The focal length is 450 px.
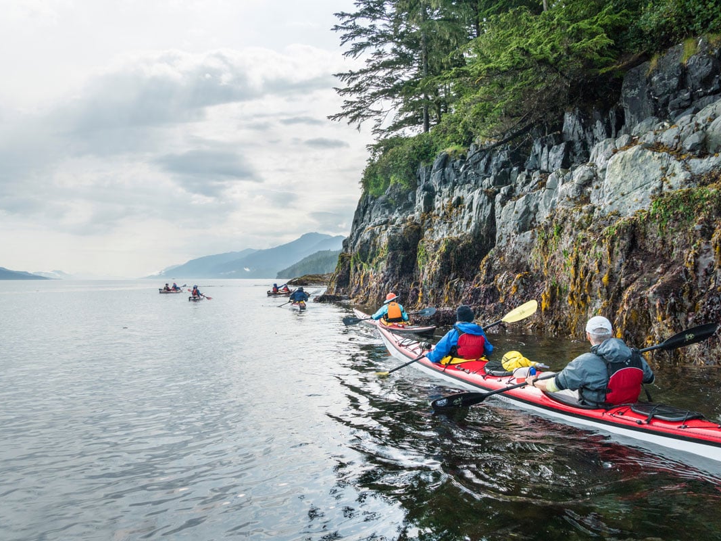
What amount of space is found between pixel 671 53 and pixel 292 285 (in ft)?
178

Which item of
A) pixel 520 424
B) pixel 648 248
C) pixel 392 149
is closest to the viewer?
pixel 520 424

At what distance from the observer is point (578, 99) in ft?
65.1

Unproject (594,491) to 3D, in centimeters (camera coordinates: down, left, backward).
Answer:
(259, -275, -526)

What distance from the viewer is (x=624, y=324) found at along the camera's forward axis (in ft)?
39.3

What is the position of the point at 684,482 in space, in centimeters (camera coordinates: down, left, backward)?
(254, -388, -538)

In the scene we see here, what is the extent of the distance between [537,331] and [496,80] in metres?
10.7

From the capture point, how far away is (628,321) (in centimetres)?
1191

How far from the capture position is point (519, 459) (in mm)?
6253

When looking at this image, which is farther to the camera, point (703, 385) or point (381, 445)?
point (703, 385)

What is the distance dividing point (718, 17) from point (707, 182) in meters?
6.94

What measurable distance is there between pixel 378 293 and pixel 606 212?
61.2 ft

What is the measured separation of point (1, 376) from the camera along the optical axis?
13149 millimetres

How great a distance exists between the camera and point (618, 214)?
46.8ft

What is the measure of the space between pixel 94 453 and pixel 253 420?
8.68ft

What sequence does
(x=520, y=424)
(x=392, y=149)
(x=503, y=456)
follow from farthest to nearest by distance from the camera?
1. (x=392, y=149)
2. (x=520, y=424)
3. (x=503, y=456)

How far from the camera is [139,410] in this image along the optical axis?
952 centimetres

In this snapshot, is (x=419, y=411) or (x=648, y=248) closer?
(x=419, y=411)

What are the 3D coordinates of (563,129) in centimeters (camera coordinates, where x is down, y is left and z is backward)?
(-638, -922, -2030)

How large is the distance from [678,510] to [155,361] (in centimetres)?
1476

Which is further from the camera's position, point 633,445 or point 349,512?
point 633,445

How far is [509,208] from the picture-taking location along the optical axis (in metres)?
20.8

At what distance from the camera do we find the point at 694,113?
1430 cm
